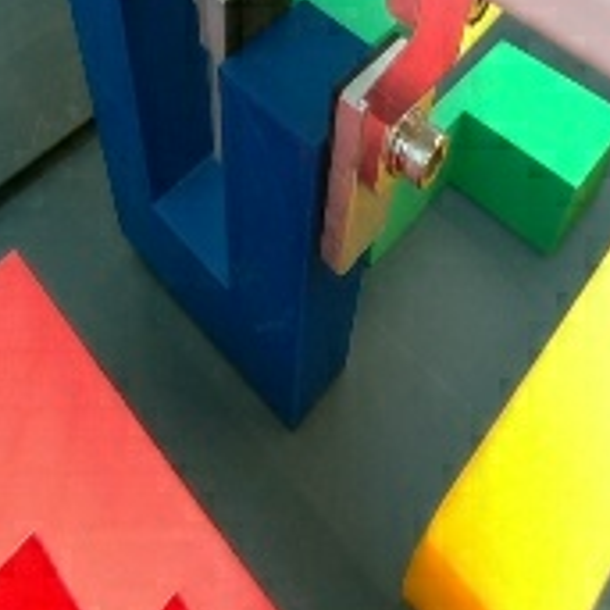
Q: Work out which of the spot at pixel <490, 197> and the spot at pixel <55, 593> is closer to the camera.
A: The spot at pixel <55, 593>.
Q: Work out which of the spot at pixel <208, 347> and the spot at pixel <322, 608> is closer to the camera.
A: The spot at pixel <322, 608>.
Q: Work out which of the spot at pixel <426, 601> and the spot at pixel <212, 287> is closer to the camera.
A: The spot at pixel <426, 601>.
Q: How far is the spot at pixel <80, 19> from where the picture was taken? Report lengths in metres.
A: Around 0.177 m.
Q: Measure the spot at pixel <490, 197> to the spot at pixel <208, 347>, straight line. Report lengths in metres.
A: Around 0.129 m.
